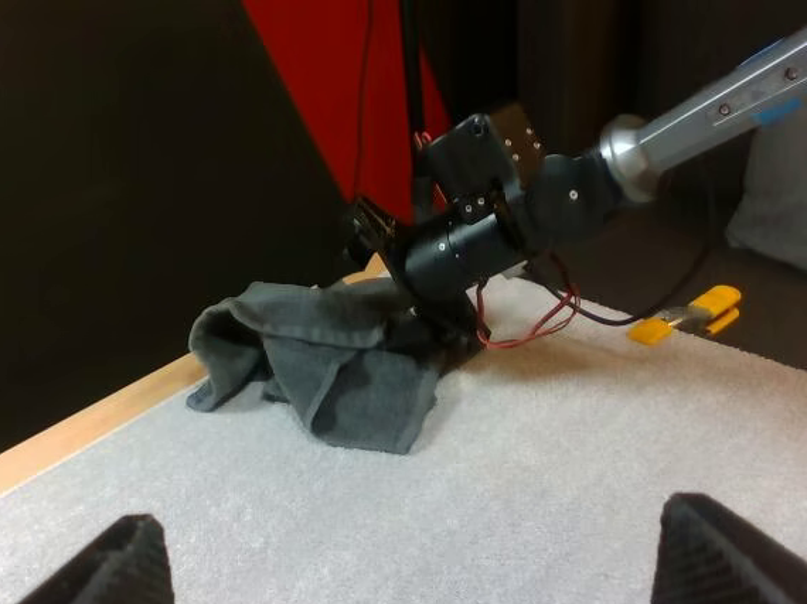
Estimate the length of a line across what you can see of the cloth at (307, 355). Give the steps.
Actual span ~ 21.2 cm
Endpoints: (191, 341), (439, 371)
Span in pixels = sqrt((439 - 191)**2 + (371 - 341)**2) = 250 px
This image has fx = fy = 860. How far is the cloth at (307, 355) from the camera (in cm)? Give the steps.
Depth = focal length * actual span / span in pixels = 860 * 21.2 / 250 = 72.9 cm
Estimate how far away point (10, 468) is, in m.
0.701
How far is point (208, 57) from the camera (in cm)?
129.8
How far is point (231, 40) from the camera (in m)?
1.317
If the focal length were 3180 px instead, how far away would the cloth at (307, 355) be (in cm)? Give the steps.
Depth = focal length * actual span / span in pixels = 3180 * 21.2 / 250 = 269.7 cm
